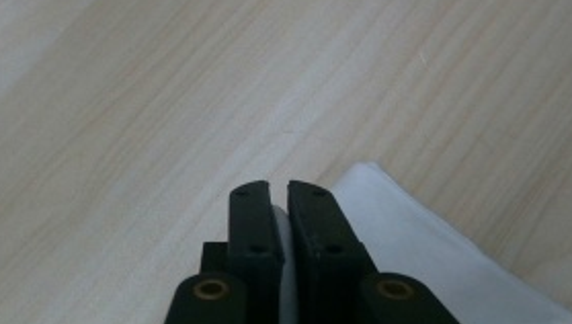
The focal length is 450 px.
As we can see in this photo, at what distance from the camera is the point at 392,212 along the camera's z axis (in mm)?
184

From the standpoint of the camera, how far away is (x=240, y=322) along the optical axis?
0.062 metres

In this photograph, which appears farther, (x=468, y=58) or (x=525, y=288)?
(x=468, y=58)

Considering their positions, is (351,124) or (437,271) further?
(351,124)

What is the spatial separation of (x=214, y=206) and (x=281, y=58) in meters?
0.074

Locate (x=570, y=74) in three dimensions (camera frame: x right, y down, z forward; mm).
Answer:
(125, -38, 210)

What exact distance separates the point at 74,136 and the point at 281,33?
4.14 inches

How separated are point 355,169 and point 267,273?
0.119m

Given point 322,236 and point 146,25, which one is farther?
point 146,25

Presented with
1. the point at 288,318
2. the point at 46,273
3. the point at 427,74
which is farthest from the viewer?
the point at 427,74

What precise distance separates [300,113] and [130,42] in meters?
0.086

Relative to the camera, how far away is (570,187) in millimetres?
197

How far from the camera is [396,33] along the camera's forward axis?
21.2cm

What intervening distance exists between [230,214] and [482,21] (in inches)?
6.90

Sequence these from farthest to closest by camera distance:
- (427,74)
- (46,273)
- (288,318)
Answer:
(427,74) > (46,273) > (288,318)

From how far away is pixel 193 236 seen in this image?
18.4cm

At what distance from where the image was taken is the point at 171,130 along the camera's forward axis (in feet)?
0.640

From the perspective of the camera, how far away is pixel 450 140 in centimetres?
20.0

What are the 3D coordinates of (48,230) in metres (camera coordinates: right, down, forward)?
(-0.103, 0.029, 0.181)

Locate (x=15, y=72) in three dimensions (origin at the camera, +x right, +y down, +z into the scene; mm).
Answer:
(-127, -42, 199)

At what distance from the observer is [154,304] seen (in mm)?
176

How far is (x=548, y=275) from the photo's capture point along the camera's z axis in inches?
7.38

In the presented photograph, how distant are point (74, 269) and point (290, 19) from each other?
14.7 centimetres
